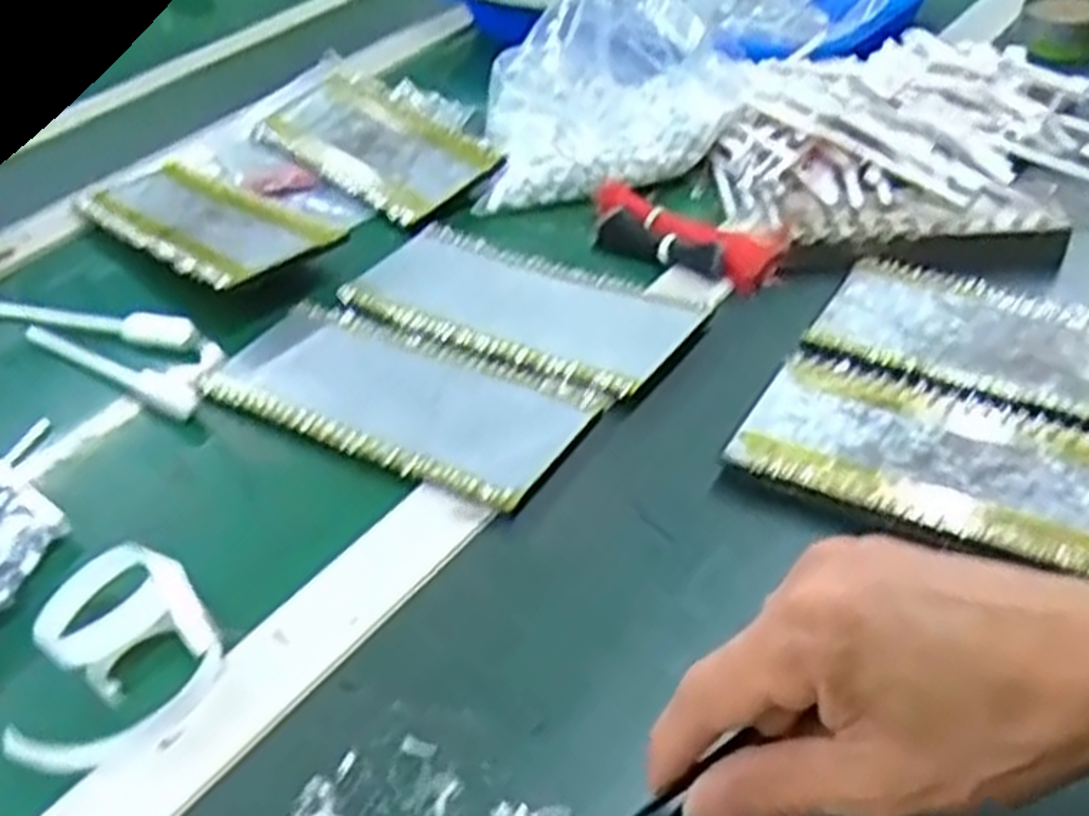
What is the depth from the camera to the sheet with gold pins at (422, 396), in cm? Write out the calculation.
Edges: (242, 350), (557, 458)
Physical size parallel to the image plane ~ 16.8 cm
Apparent size = sqrt((557 - 242)**2 + (458 - 350)**2) = 333 px
Focal length ~ 1090 px
Distance from the camera = focal length * physical size / apparent size = 1090 * 16.8 / 333 = 55.0 cm
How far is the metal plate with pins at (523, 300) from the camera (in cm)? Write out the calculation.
Edges: (339, 289), (706, 316)
Physical size parallel to the image plane ~ 20.4 cm
Apparent size = sqrt((706 - 339)**2 + (316 - 289)**2) = 368 px
Distance from the camera = focal length * physical size / apparent size = 1090 * 20.4 / 368 = 60.4 cm
